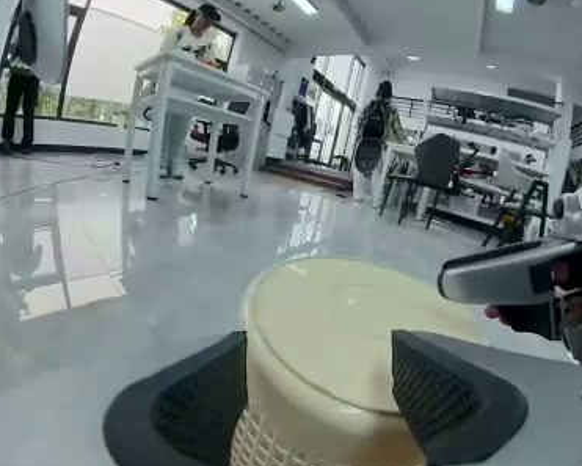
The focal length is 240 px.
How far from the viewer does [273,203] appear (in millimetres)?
1781

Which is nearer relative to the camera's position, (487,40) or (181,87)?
(181,87)

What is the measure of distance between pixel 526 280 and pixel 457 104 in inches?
158.27

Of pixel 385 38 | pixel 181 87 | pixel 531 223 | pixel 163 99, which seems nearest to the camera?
pixel 163 99

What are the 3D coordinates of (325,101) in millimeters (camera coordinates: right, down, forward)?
(813, -3331, 5412)

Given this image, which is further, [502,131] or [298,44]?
[298,44]

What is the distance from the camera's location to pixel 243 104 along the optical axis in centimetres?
284.5

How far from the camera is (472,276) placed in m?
0.138

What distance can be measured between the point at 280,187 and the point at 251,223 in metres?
1.639

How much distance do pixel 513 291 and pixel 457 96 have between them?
3.863 meters

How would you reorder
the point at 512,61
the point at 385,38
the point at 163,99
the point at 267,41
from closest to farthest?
the point at 163,99 → the point at 512,61 → the point at 385,38 → the point at 267,41

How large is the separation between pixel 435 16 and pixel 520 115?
1.847 meters

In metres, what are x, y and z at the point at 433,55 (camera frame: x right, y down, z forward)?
(2.278, -2.926, 2.855)

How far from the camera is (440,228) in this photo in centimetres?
217.4

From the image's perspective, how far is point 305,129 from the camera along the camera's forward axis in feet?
17.252

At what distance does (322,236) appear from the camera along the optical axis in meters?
1.200

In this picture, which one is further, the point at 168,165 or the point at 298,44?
the point at 298,44

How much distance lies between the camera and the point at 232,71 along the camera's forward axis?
3.891 metres

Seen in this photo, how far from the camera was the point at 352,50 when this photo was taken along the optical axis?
11.941ft

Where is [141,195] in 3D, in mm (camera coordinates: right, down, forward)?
(-870, -207, 1278)

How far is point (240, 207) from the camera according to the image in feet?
4.711

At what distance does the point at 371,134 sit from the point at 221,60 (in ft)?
10.927

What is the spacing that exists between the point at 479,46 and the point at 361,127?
7.676ft
